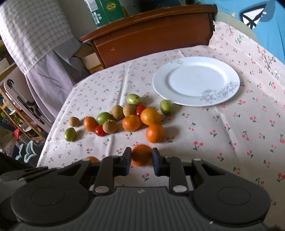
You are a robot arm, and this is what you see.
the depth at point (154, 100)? Its depth is about 27.9 centimetres.
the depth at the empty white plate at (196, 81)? Its depth is about 27.5 centimetres.
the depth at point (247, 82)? Its depth is about 22.5 centimetres.
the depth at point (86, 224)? Its depth is about 3.3 centimetres.
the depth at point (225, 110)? Its depth is about 20.1 centimetres.
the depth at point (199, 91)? Its depth is about 24.9 centimetres.
